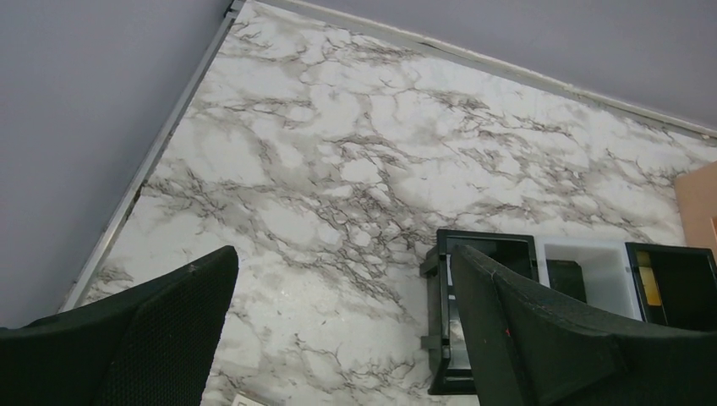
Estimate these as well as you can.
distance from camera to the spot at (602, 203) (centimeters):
56
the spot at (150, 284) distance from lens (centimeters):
10
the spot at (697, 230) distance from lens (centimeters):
54
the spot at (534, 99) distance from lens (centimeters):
61
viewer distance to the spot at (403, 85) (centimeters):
59
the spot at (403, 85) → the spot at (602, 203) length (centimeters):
36
